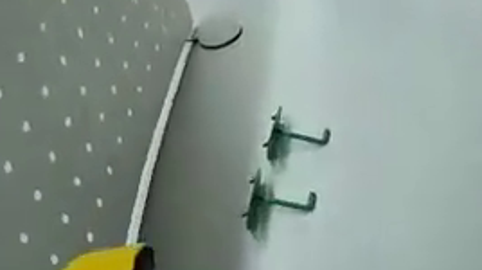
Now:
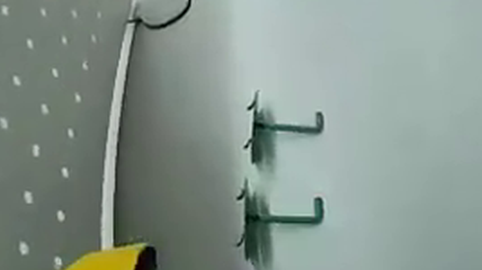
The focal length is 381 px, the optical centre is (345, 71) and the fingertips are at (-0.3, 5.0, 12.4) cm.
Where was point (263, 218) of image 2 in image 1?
[267, 200]
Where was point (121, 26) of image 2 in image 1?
[177, 43]
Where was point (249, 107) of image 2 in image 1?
[272, 117]
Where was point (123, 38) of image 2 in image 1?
[179, 55]
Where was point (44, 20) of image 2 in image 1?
[100, 24]
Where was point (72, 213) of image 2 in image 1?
[110, 202]
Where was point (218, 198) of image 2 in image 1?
[234, 200]
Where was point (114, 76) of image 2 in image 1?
[167, 83]
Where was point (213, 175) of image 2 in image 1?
[234, 181]
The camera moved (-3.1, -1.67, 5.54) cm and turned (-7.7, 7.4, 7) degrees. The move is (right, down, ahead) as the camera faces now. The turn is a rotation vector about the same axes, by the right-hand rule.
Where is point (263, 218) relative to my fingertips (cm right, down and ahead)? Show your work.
In image 1: (267, 200)
Lens distortion: significant, but it mostly cancels in the depth
Corrected for the turn = (267, 200) rotated by (7.7, -7.4, -7) degrees = (232, 160)
Disparity in y = 160 - 218 = -58 px
Pixels from centre = 160 - 71 = 89 px
Depth = (focal length · move down - pixels from centre · move ahead) / disparity = (381 · (-1.67) - 89 · 5.54) / (-58) = (-636.27 - 493.06) / (-58) = -1129.33 / (-58) = 19.5 cm
Right of the camera ≈ -4.5 cm
Down from the camera ≈ 8.1 cm
Offset = (right, down, depth) - fingertips = (-4.5, 8.1, 19.5) - (-0.3, 5.0, 12.4) = (-4.2, 3.1, 7.1) cm
Between the fingers? no
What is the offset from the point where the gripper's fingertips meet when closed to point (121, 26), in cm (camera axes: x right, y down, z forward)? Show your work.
In image 1: (177, 43)
Lens distortion: too large to triangulate
Estimated depth ≈ 27.9 cm
Right of the camera ≈ -18.8 cm
Down from the camera ≈ -3.8 cm
Offset = (right, down, depth) - fingertips = (-18.8, -3.8, 27.9) - (-0.3, 5.0, 12.4) = (-18.5, -8.8, 15.5) cm
Between the fingers? no
